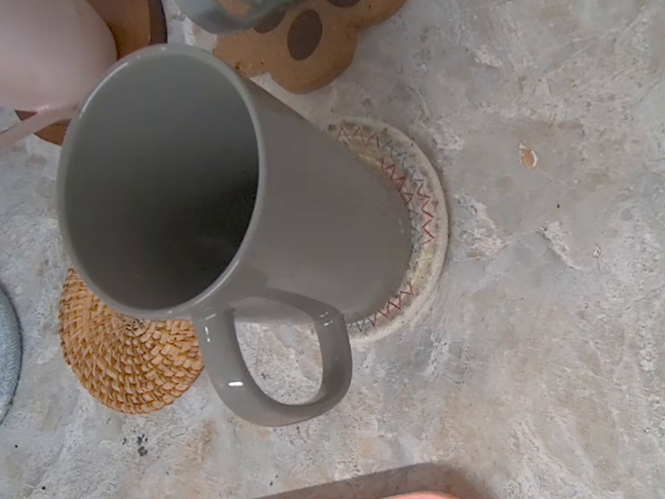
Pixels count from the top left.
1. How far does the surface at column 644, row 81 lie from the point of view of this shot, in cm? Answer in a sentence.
Seen from the camera, the surface at column 644, row 81 lies at a depth of 24.2 cm.
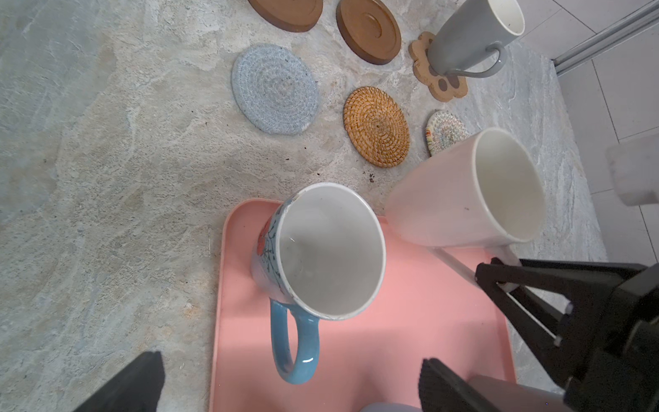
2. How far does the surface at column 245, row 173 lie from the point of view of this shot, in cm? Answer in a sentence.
Seen from the camera, the surface at column 245, row 173 lies at a depth of 27.5 cm.
